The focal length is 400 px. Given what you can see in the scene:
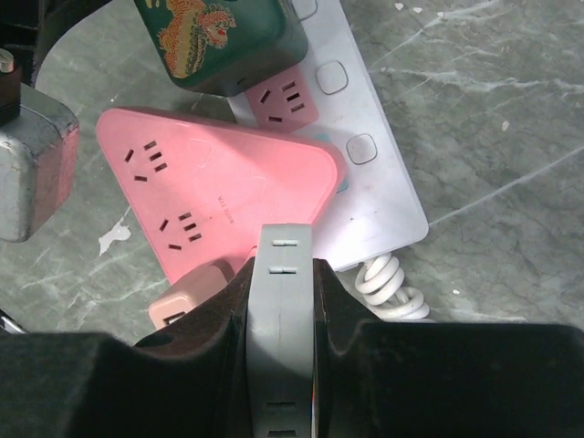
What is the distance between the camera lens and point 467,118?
232 mm

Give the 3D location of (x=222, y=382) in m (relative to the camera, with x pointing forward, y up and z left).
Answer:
(0.079, -0.032, 0.014)

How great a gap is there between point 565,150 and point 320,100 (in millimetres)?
147

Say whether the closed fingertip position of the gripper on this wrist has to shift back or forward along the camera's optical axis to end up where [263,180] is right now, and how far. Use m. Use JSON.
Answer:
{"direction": "forward", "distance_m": 0.055}

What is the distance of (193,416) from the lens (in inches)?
2.47

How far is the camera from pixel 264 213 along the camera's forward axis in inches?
8.20

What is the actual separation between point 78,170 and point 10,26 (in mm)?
177

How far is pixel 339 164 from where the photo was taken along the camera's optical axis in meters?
0.201

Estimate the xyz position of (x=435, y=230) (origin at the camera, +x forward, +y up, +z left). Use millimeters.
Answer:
(250, -7, -92)

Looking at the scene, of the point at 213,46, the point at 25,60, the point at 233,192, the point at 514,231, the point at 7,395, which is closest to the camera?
the point at 7,395

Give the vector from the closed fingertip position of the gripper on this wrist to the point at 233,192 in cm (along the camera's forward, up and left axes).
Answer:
(5.9, 3.2, 3.0)

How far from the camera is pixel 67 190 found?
0.127 metres

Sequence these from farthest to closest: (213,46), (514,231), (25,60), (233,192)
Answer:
(514,231) > (233,192) > (213,46) > (25,60)

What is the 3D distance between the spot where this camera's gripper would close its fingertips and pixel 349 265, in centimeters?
10.1

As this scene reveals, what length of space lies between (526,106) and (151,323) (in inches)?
11.67

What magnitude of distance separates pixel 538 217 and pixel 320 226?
13.4 cm

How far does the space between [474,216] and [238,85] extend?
0.161m

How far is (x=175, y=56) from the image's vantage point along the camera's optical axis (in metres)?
0.169

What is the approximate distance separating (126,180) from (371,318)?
0.578ft

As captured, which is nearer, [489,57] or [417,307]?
[489,57]

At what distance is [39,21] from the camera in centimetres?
13.2

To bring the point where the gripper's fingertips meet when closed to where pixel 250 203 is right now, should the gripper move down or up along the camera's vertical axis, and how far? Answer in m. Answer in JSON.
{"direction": "up", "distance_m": 0.026}

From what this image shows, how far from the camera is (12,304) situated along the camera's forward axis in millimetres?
331

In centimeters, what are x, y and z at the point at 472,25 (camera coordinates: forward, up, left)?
(22.0, 11.1, -10.3)

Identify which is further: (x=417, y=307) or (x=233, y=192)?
(x=417, y=307)

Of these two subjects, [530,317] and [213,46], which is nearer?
[213,46]

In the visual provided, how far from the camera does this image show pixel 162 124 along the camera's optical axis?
0.681 feet
